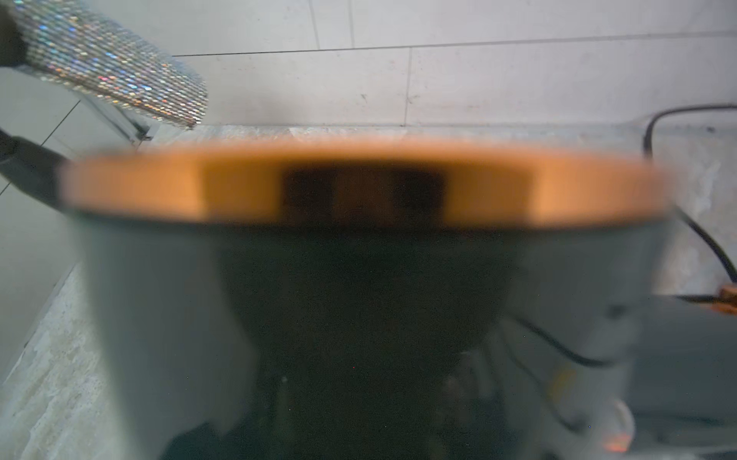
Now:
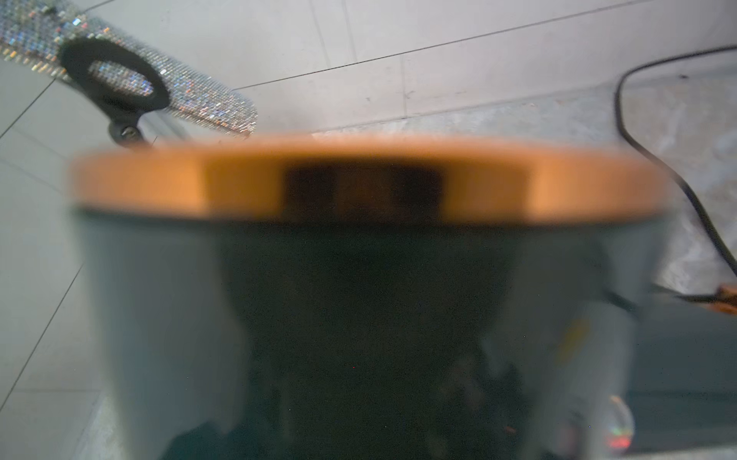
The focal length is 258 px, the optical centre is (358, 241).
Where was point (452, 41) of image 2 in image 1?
[473, 43]
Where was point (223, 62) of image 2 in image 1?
[176, 16]
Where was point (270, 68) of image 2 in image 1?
[240, 36]
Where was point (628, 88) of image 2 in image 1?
[658, 133]
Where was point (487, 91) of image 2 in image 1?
[502, 110]
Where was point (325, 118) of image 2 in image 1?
[307, 111]
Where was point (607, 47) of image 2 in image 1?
[639, 82]
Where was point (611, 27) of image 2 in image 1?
[651, 60]
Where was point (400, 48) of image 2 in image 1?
[410, 40]
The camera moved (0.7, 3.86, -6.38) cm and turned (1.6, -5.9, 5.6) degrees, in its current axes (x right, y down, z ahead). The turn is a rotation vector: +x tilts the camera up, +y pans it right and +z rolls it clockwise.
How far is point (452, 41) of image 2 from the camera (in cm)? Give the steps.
In image 1: (473, 43)
Lens distortion: small, but non-square pixels can throw off triangulation
Depth by eye ≈ 30.8 cm
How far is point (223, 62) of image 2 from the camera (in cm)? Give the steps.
In image 1: (176, 16)
Lens distortion: small, but non-square pixels can throw off triangulation
Depth by eye ≈ 34.6 cm
